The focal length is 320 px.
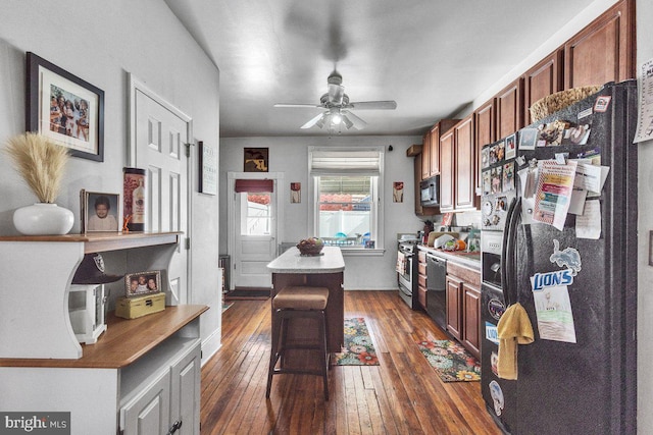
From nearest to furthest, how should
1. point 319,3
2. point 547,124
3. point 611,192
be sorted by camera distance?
point 611,192, point 547,124, point 319,3

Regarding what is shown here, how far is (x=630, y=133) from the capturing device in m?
1.28

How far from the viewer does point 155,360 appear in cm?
131

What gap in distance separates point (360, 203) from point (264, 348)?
322 centimetres

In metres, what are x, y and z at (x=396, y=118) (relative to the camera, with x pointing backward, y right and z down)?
(-4.65, 1.01, -1.44)

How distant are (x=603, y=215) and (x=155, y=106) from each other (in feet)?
8.01

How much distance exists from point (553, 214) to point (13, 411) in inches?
83.9

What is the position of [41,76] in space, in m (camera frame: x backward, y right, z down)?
(-1.23, -1.09, -0.54)

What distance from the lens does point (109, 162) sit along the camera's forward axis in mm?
1651

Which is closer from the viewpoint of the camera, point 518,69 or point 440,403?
point 440,403

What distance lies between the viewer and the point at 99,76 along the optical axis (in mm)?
1576

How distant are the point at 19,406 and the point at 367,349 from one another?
262 cm

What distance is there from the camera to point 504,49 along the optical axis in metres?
2.70

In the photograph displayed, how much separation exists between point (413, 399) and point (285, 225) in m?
3.84

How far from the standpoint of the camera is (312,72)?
3.13 m

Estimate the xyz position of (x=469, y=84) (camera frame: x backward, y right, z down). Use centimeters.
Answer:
(-345, 154, -144)

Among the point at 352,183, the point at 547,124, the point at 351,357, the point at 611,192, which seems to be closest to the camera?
the point at 611,192

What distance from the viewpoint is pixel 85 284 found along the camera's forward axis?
3.84 feet

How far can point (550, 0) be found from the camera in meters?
2.06

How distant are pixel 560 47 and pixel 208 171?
2.85m

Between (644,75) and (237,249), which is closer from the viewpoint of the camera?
(644,75)

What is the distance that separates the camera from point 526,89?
2.56m
